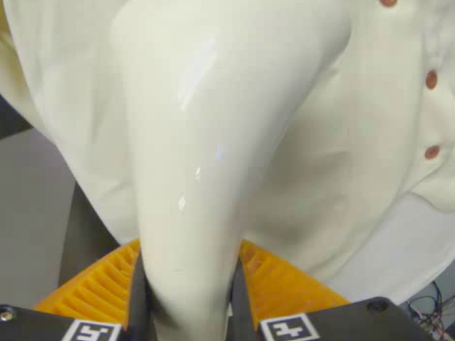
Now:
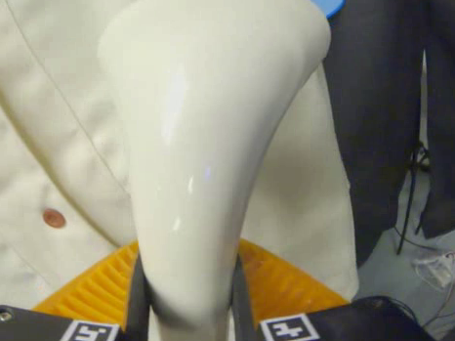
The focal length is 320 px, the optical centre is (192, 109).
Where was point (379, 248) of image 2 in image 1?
hidden
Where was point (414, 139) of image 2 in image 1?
out of view
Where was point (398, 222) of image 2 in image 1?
hidden
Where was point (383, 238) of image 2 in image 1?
hidden
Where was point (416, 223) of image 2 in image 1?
hidden
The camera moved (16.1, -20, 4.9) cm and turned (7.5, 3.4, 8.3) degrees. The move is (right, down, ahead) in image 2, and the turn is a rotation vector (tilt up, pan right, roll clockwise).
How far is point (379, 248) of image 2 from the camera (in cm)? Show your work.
Same point in image 1: hidden, so can't triangulate
Depth ≈ 95.3 cm
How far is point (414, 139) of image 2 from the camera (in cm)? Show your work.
Same point in image 1: out of view, so can't triangulate
Depth ≈ 80.9 cm
